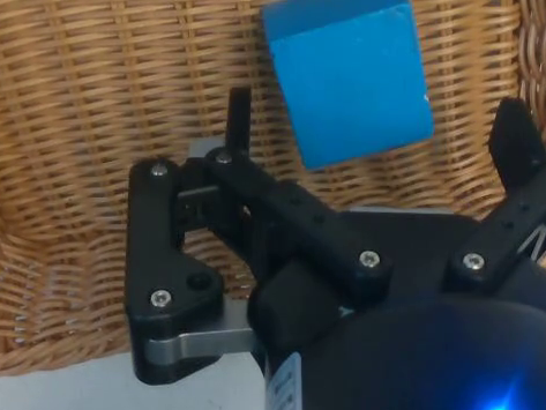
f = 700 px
1. At what distance from the camera does point x=309, y=143 appear? Roughly is fine. Tell me briefly.
The camera is separated from point x=309, y=143 by 256 mm.
2. At what distance from the camera does point x=43, y=43 appear? Roughly is fine. Tell me briefly.
The camera is separated from point x=43, y=43 by 281 mm.
3. At what distance from the camera does point x=468, y=120 appear? Roughly is fine. Tell me briefly.
The camera is separated from point x=468, y=120 by 310 mm.
4. At what distance from the camera does point x=333, y=258 appear? Roughly is fine. Tell me briefly.
The camera is separated from point x=333, y=258 by 138 mm.
5. At what distance from the camera does point x=5, y=238 appear? Roughly is fine. Tell me briefly.
The camera is separated from point x=5, y=238 by 320 mm.
6. At what distance from the camera does point x=427, y=352 appear? Roughly is fine. Tell me briefly.
The camera is separated from point x=427, y=352 by 111 mm.
